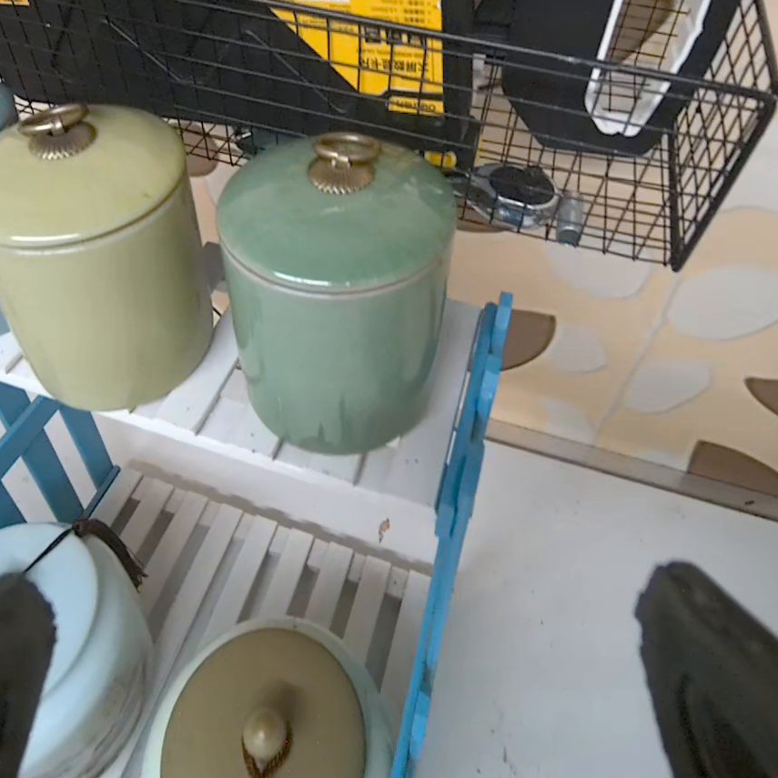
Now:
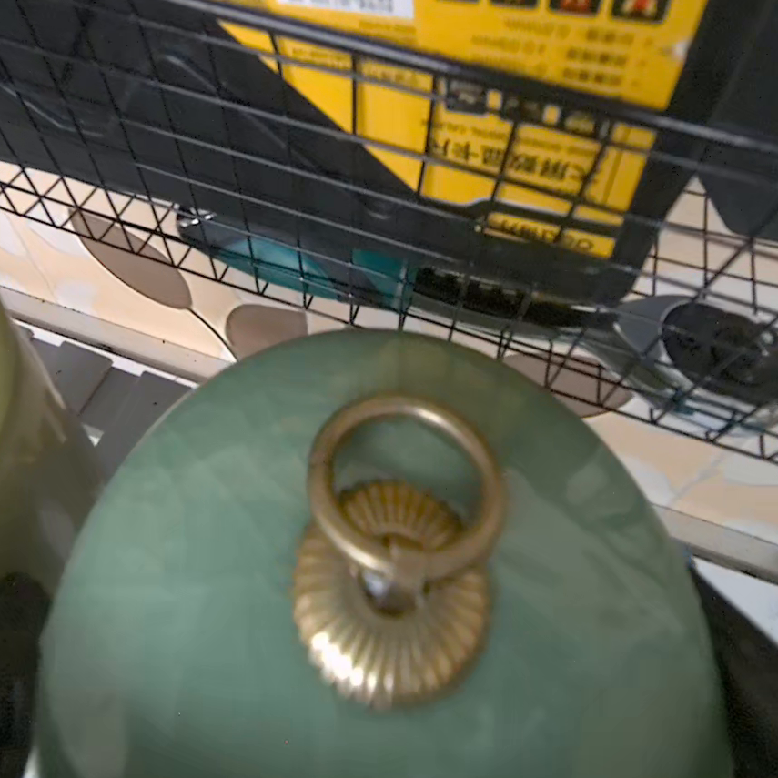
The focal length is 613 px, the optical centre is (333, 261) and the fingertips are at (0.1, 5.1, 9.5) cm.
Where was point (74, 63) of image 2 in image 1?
[200, 36]
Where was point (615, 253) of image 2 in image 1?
[445, 109]
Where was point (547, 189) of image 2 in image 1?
[409, 77]
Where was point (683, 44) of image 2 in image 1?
[439, 3]
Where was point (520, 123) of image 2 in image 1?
[393, 45]
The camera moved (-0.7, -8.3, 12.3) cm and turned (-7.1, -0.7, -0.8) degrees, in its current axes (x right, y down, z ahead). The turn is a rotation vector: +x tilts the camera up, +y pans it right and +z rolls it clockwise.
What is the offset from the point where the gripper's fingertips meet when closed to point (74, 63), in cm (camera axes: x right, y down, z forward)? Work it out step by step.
Match in image 1: (200, 36)
Lens distortion: small, but non-square pixels can throw off triangulation
Depth ~ 12.5 cm
Right of the camera ~ -5.3 cm
Down from the camera ~ -3.8 cm
From the fingertips = (right, down, depth) - fingertips = (-5.3, -3.8, 12.5) - (0.1, 5.1, 9.5) = (-5.4, -8.9, 3.0) cm
Between the fingers? no
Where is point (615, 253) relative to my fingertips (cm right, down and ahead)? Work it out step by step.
Match in image 1: (445, 109)
Lens distortion: small, but non-square pixels can throw off triangulation
Depth ~ 12.0 cm
Right of the camera = (x - centre x) * depth / focal length = (615 - 333) * 12.0 / 613 = 5.5 cm
Down from the camera = (y - centre y) * depth / focal length = (253 - 261) * 12.0 / 613 = -0.2 cm
From the fingertips = (right, down, depth) - fingertips = (5.5, -0.2, 12.0) - (0.1, 5.1, 9.5) = (5.4, -5.3, 2.5) cm
Between the fingers? no
